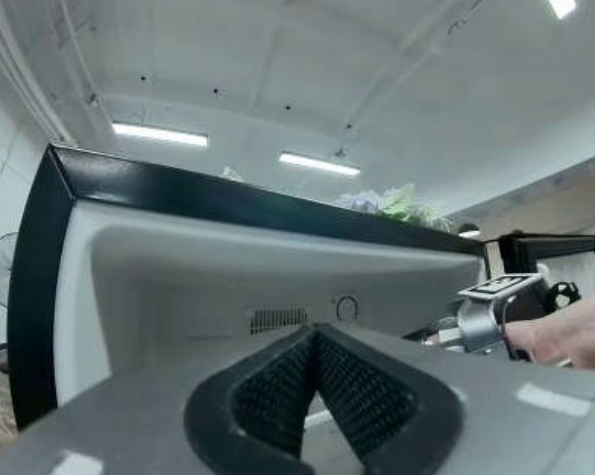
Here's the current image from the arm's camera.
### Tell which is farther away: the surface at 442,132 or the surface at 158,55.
the surface at 442,132

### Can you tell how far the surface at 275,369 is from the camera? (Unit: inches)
approx. 3 inches

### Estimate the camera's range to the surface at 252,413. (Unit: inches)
approx. 3 inches

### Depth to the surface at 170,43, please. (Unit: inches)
approx. 84 inches

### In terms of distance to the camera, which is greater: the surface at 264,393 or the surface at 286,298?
the surface at 286,298

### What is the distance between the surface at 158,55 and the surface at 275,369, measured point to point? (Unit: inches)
approx. 148 inches

